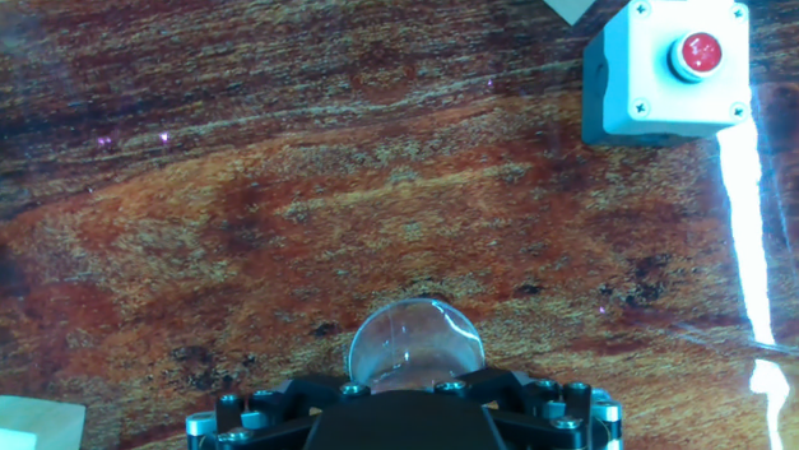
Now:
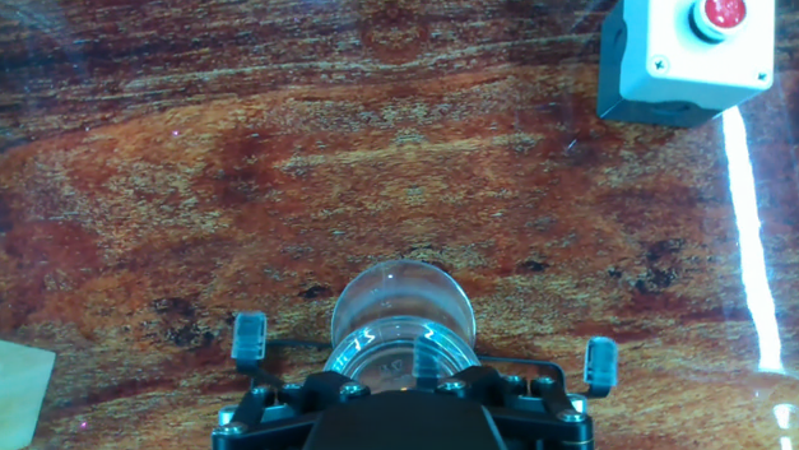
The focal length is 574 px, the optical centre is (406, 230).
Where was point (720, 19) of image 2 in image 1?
[697, 63]
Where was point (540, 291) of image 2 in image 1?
[537, 312]
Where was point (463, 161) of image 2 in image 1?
[457, 194]
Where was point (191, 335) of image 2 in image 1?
[212, 380]
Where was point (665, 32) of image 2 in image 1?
[645, 76]
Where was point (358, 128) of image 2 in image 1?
[354, 169]
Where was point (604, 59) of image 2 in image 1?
[587, 87]
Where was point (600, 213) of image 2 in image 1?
[590, 235]
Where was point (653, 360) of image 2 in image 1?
[644, 368]
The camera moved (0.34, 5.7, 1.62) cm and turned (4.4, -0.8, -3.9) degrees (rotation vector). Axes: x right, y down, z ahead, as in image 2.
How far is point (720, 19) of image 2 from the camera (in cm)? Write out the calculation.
Match in image 1: (697, 63)
Lens distortion: small
Without the rotation = (697, 63) rotated by (-4.4, 0.8, 3.9) degrees = (711, 129)
Parallax in y = 129 - 19 = 110 px
Pixels from centre = 129 - 230 = -101 px
Depth = (focal length · move down - pixels from centre · move ahead) / parallax = (574 · 5.7 - (-101) · 1.62) / 110 = (3271.8 - (-163.62)) / 110 = 3435.42 / 110 = 31.2 cm
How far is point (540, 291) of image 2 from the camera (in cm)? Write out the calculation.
Match in image 1: (537, 312)
Lens distortion: small
Without the rotation = (537, 312) rotated by (-4.4, 0.8, 3.9) degrees = (540, 367)
Parallax in y = 367 - 291 = 76 px
Pixels from centre = 367 - 230 = 137 px
Depth = (focal length · move down - pixels from centre · move ahead) / parallax = (574 · 5.7 - 137 · 1.62) / 76 = (3271.8 - 221.94) / 76 = 3049.86 / 76 = 40.1 cm
